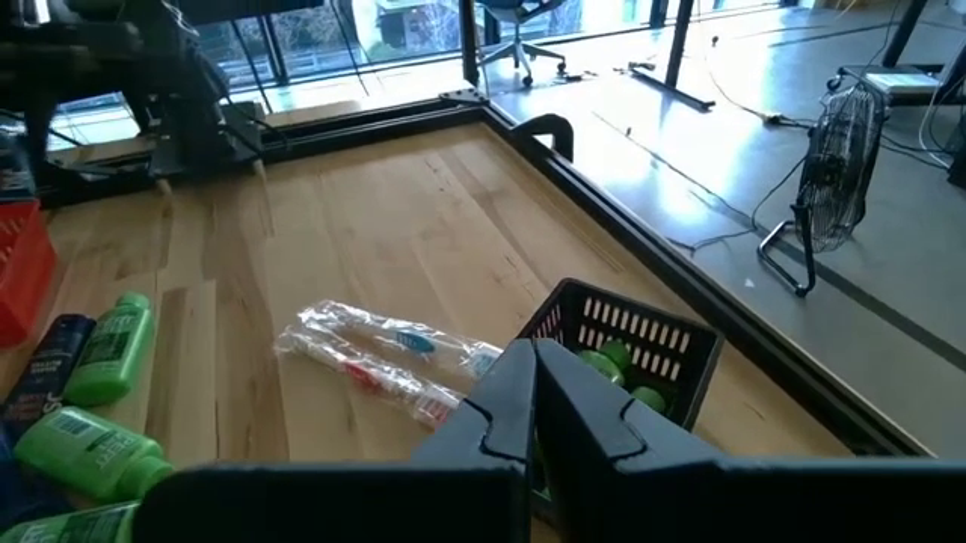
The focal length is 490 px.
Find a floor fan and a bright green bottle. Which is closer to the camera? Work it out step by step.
Floor fan: pixel (847, 130), depth ~ 154.3 cm
Bright green bottle: pixel (101, 382), depth ~ 33.0 cm
Depths: 33.0 < 154.3
Closer to the camera: bright green bottle
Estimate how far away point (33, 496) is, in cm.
27.8
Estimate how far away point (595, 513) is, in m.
0.065
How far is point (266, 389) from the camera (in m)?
0.348
